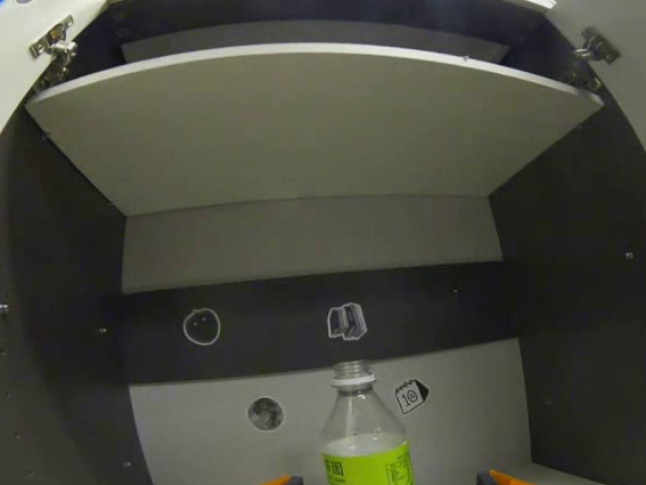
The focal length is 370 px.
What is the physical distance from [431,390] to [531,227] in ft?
0.865

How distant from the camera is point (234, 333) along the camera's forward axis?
396 millimetres

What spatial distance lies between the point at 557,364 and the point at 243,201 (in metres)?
0.451

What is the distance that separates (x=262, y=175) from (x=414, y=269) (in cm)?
22.3

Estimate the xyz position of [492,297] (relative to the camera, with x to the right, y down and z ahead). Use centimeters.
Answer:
(22.2, 7.7, 43.6)

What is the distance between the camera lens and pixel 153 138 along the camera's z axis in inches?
12.11

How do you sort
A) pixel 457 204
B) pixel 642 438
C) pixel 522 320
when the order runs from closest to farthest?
pixel 642 438, pixel 522 320, pixel 457 204

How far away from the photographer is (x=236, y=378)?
1.240ft

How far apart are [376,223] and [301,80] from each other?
0.810ft

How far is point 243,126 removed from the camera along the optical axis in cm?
31.6

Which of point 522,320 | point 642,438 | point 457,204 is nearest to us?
point 642,438

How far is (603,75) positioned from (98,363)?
0.590m

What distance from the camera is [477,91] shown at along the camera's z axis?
0.281m

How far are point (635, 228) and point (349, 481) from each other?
1.095 ft

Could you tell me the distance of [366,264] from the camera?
1.447 ft

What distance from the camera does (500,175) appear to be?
17.20 inches

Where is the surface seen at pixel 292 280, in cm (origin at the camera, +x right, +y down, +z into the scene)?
(-3.6, 4.9, 42.3)

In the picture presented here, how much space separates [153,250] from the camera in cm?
42.8

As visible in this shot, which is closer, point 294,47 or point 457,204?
point 294,47

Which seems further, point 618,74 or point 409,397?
point 409,397

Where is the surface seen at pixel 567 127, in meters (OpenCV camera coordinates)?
(0.252, -0.157, 0.314)

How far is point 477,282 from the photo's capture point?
44.1cm
